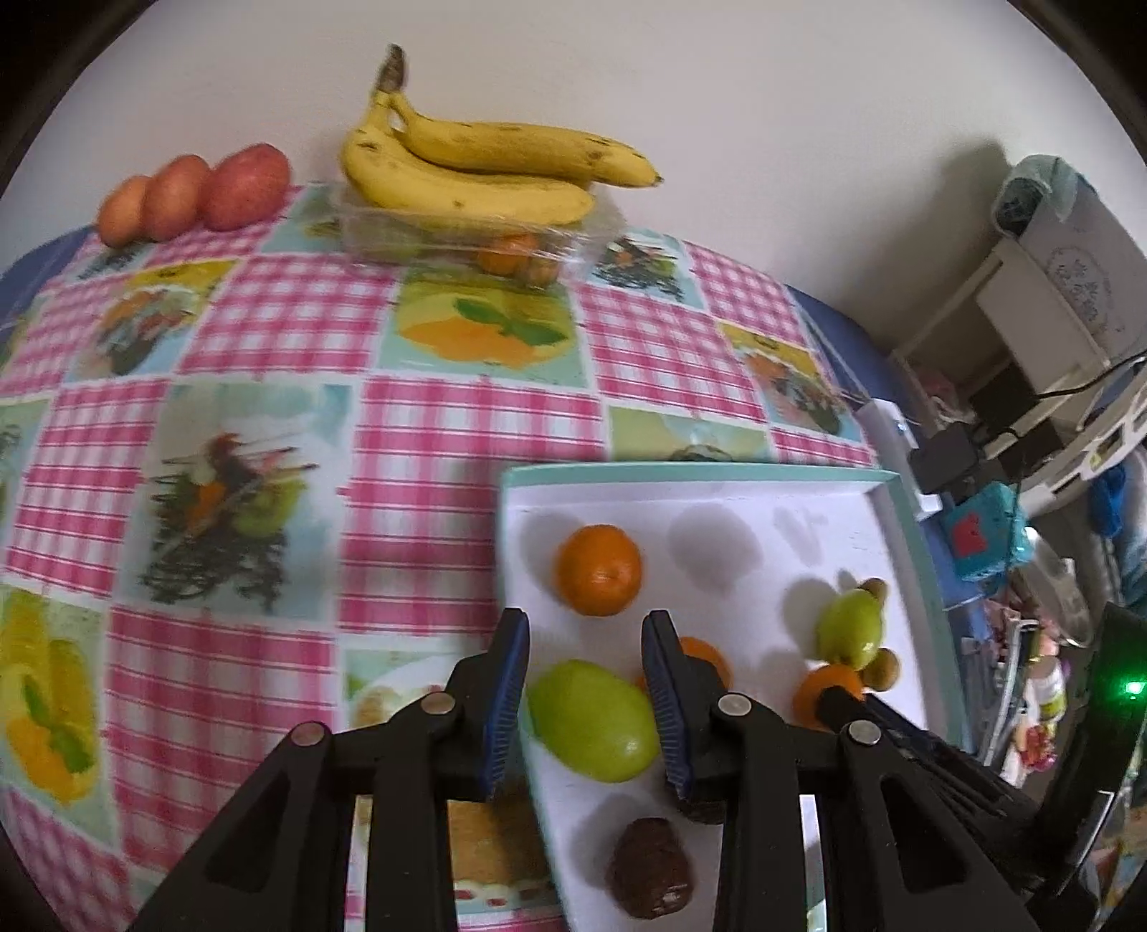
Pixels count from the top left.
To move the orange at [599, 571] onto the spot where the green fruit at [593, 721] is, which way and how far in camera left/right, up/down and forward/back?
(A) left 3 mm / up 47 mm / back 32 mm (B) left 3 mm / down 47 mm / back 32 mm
(B)
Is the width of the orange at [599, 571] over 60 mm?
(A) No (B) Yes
(A)
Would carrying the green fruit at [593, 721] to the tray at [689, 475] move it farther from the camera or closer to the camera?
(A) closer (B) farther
(B)
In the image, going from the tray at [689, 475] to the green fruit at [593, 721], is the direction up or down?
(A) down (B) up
(A)
